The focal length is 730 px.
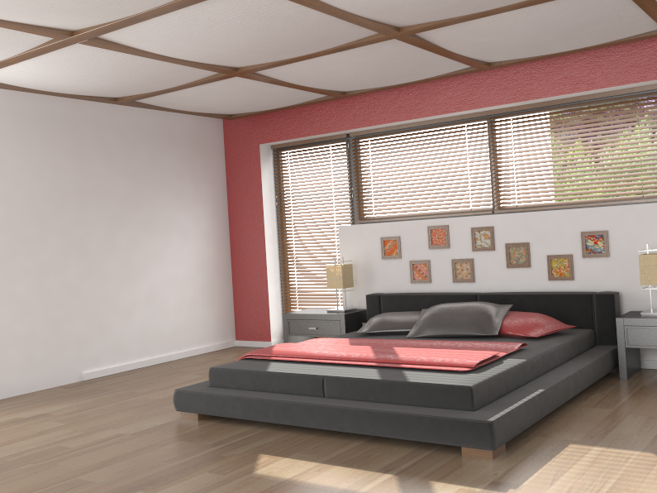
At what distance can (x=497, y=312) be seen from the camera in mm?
5346

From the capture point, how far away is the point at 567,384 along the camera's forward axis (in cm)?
430

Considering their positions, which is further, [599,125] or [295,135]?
[295,135]

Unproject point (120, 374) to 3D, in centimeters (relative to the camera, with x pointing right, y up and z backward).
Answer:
(-185, -113, -656)

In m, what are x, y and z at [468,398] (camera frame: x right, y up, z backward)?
(0.70, -0.76, -3.67)

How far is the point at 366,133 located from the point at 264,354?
9.34 feet

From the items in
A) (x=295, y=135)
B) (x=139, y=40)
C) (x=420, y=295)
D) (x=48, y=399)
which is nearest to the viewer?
(x=139, y=40)

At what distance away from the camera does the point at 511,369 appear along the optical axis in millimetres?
4092

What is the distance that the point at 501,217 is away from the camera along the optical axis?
5.95 metres

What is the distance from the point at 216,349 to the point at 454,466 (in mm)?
4560

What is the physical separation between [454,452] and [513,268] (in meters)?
2.57

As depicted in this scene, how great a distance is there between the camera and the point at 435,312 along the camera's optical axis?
5.51 m

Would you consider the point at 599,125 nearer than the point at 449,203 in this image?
Yes

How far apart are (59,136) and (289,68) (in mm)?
2209

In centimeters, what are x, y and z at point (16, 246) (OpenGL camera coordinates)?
(-249, 0, -590)

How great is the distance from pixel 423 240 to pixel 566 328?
1.63 metres

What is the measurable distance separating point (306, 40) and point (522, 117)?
7.64 ft

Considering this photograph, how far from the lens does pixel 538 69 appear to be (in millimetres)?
5808

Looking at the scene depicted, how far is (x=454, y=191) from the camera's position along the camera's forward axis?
6.49m

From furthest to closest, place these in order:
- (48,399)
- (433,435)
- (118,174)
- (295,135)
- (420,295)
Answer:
(295,135), (118,174), (420,295), (48,399), (433,435)

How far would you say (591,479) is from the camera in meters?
3.13

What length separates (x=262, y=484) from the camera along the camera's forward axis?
3.35m

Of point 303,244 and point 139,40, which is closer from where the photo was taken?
point 139,40
